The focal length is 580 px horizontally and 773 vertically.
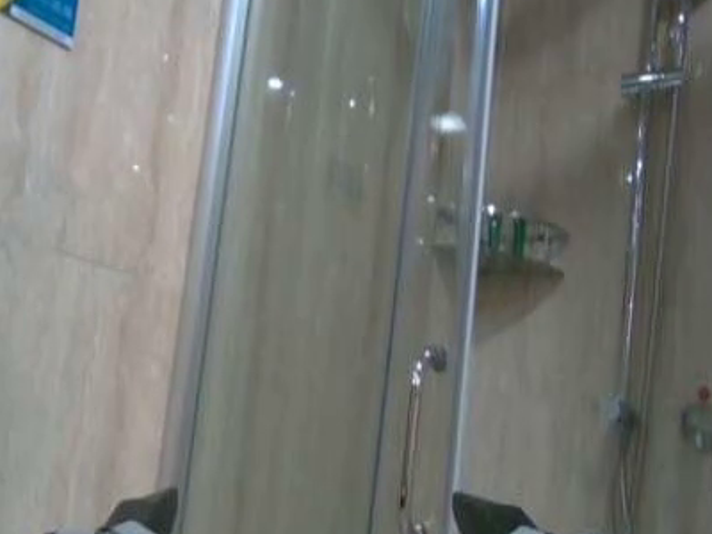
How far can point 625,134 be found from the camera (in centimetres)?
129.6

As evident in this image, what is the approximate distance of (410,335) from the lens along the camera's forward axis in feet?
2.050

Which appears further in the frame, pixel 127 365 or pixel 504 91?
pixel 504 91

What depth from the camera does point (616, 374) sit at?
121.5cm

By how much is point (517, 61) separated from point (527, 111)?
10.9 cm

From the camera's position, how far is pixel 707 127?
47.29 inches

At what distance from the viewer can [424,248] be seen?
25.08 inches

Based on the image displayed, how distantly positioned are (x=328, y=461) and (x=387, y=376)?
0.108m

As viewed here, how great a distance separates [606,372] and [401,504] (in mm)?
796

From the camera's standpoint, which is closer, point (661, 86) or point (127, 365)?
point (127, 365)

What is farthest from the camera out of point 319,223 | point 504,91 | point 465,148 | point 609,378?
point 504,91

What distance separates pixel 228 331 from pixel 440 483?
37.3cm

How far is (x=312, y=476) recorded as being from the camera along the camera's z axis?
0.672 meters

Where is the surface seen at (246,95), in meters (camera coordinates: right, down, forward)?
(-0.170, -0.197, 0.887)

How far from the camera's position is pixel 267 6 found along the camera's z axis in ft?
2.987

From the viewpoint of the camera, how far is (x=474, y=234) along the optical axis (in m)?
0.619

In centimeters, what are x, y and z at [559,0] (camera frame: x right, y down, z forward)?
(46.9, -46.4, 145.1)

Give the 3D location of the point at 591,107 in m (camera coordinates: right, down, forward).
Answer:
(0.510, -0.259, 1.357)

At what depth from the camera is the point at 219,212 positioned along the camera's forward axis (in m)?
0.861

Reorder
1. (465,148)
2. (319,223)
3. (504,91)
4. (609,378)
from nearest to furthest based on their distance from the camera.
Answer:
(465,148)
(319,223)
(609,378)
(504,91)

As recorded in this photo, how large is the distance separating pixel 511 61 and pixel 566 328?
50.7 cm

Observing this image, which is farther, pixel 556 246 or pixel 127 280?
pixel 556 246

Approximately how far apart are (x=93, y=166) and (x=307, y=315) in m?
0.328
